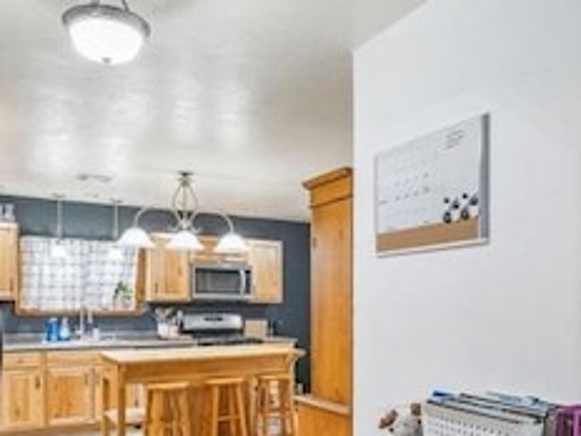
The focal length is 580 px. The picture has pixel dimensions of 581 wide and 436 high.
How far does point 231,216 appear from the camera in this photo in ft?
24.5

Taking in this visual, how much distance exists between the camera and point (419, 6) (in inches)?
92.1

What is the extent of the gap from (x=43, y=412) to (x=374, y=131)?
4.58 metres

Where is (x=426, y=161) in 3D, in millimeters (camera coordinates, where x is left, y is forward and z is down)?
(-488, 2163, -175)

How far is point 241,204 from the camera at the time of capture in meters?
6.67

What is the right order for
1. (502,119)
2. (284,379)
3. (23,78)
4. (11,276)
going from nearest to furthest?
(502,119), (23,78), (284,379), (11,276)

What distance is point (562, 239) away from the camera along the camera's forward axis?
1.66 m

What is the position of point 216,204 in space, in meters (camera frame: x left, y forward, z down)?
(0.84, 6.65, -0.08)

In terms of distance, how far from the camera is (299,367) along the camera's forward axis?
24.3 ft

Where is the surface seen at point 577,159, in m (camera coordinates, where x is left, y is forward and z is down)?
(-0.78, 1.66, -0.14)

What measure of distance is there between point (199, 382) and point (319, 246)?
1.63 m

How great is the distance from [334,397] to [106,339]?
419cm

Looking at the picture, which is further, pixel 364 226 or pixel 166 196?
pixel 166 196

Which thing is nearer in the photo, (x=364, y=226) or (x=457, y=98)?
(x=457, y=98)

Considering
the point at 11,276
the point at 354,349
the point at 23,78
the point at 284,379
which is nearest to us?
the point at 354,349

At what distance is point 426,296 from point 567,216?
60 centimetres

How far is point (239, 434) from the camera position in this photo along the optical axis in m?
4.32

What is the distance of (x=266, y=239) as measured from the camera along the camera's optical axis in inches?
303

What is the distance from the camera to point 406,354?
216cm

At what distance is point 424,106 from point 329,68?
784 mm

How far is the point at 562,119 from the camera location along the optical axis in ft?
5.64

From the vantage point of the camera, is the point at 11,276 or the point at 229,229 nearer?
the point at 11,276

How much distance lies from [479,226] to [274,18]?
1.18 metres
